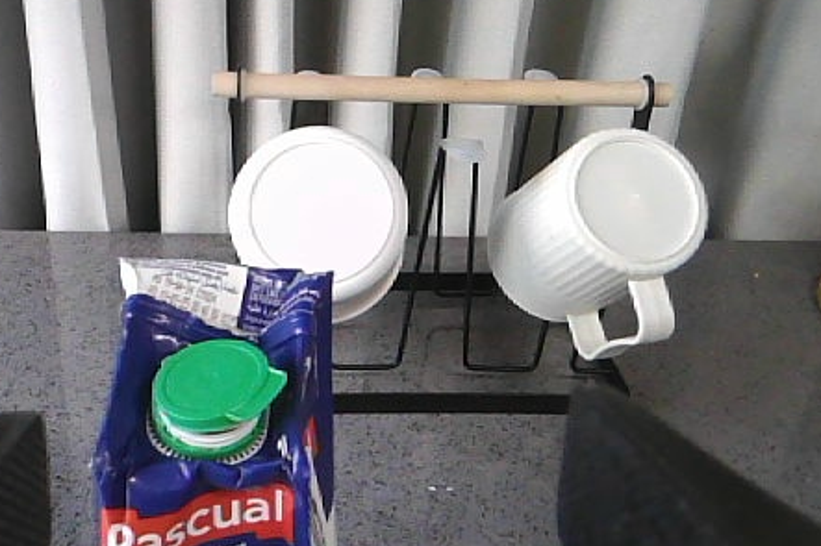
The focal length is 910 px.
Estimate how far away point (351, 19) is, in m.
0.599
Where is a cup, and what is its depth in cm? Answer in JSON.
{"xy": [590, 235], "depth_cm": 42.3}
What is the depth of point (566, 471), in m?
0.107
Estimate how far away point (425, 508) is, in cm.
45.3
